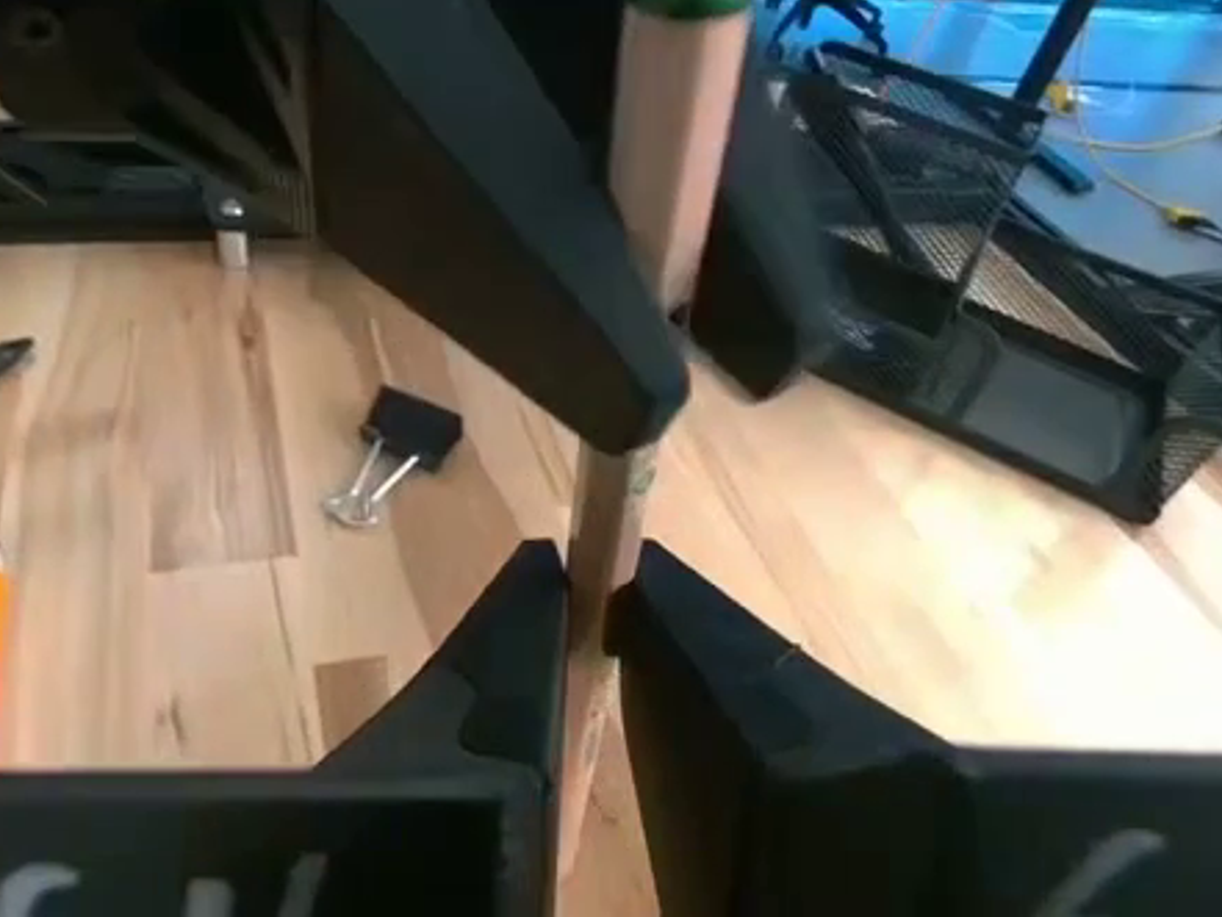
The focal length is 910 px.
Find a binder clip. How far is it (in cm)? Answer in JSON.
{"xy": [414, 430], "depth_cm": 31.4}
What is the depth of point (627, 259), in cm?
7.9
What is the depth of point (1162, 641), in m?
0.306
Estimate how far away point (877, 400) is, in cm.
37.7
